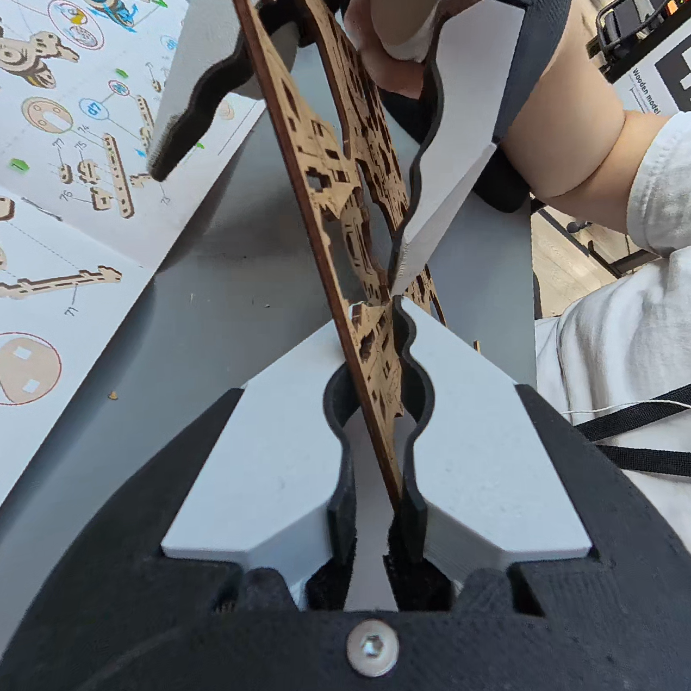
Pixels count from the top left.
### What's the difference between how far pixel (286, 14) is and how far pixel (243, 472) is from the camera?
Approx. 6.9 cm

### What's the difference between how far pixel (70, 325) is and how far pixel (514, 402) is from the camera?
Approx. 6.5 cm

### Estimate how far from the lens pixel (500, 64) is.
Approx. 13.6 cm

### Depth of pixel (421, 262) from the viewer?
Approx. 15.5 cm

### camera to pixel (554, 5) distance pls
Approx. 13.2 cm

